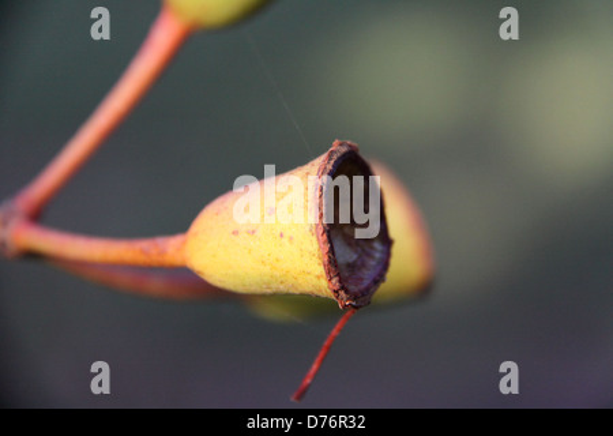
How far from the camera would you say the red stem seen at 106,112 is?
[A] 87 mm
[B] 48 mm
A
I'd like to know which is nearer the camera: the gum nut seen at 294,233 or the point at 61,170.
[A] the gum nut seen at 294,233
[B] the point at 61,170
A
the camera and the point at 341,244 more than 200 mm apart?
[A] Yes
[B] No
B
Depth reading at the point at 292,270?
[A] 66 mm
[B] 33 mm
A
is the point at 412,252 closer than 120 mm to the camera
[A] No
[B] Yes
B
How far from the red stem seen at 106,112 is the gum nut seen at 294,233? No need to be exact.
30 mm
